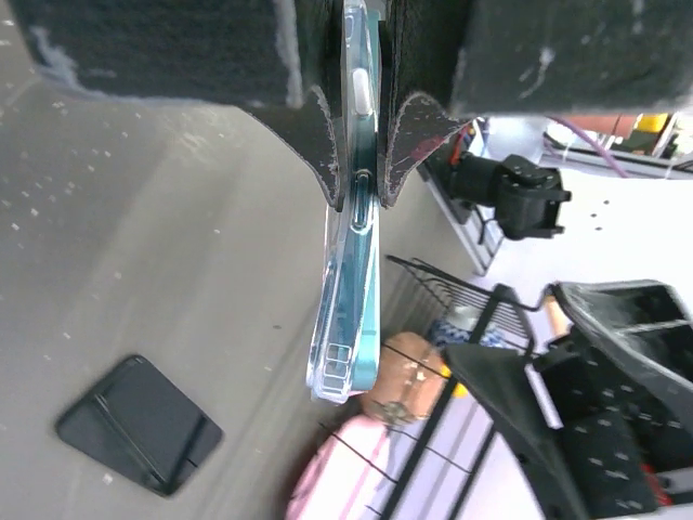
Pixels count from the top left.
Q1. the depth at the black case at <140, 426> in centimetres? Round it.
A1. 33 cm

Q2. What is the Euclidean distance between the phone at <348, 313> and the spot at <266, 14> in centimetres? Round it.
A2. 9 cm

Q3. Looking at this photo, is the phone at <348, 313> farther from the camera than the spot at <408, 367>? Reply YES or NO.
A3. NO

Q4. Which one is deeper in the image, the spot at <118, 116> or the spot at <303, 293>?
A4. the spot at <303, 293>

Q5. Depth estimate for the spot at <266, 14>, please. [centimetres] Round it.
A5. 3 cm

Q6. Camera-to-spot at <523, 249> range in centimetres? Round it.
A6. 83 cm

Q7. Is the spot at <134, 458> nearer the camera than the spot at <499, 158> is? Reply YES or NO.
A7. YES

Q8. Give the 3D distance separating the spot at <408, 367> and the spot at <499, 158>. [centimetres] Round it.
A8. 39 cm

